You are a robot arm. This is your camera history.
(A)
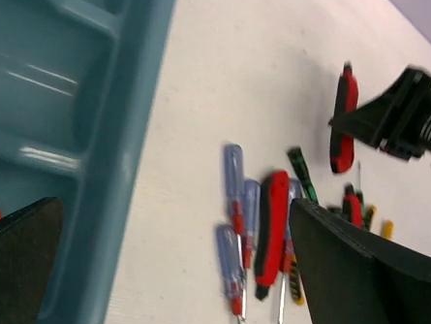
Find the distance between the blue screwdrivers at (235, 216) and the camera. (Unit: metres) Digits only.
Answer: 0.433
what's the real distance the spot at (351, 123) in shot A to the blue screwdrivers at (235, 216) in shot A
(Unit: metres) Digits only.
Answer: 0.186
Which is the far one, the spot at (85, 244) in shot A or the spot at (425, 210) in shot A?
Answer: spot at (425, 210) in shot A
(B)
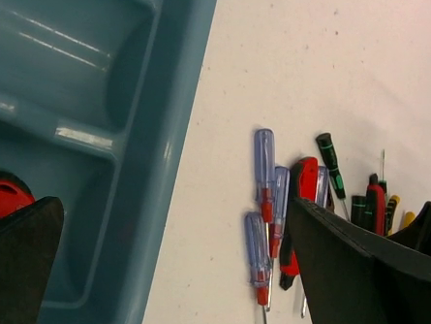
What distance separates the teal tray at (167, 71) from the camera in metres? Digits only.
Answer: 0.256
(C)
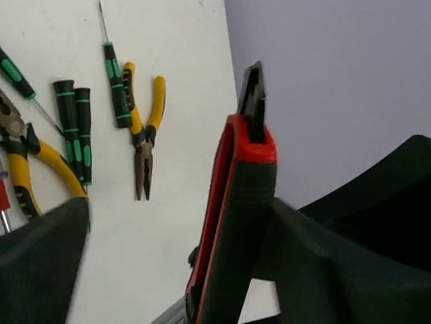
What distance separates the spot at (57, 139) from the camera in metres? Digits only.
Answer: 0.350
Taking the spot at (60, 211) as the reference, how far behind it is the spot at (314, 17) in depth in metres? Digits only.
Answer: 0.569
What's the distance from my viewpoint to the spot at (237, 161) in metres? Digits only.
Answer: 0.113
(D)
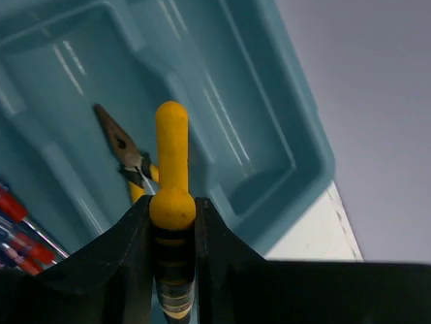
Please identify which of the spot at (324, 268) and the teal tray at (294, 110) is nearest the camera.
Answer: spot at (324, 268)
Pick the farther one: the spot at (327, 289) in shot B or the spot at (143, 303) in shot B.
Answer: spot at (143, 303) in shot B
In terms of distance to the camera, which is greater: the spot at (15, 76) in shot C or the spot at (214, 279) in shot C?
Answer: spot at (15, 76) in shot C
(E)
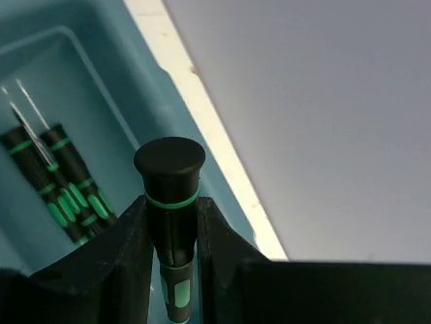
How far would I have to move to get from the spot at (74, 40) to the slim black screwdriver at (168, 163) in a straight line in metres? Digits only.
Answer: 0.167
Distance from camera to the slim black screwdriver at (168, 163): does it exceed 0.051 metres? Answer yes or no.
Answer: Yes.
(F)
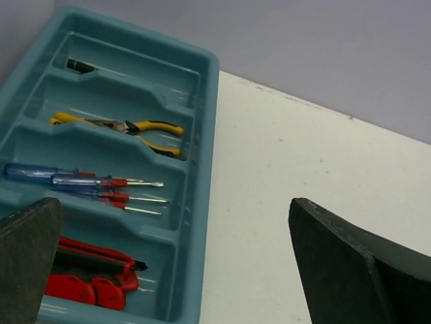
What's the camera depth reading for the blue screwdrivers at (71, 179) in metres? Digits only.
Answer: 0.497
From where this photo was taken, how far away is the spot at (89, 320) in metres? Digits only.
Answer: 0.343
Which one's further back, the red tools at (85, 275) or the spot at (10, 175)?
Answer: spot at (10, 175)
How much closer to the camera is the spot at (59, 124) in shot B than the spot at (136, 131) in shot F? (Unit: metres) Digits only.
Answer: 0.369
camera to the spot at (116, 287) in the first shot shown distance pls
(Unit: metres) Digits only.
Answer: 0.350
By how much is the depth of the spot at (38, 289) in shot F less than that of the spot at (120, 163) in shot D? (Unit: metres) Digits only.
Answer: 0.234
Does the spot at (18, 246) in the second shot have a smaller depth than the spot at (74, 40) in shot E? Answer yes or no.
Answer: Yes.
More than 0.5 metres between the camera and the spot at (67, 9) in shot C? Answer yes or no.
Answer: No.
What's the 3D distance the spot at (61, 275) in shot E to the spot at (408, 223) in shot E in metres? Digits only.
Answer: 0.289
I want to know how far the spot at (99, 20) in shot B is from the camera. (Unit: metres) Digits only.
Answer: 0.283
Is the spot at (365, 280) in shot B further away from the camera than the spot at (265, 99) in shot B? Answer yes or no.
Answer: No.
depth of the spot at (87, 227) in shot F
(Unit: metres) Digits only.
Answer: 0.445
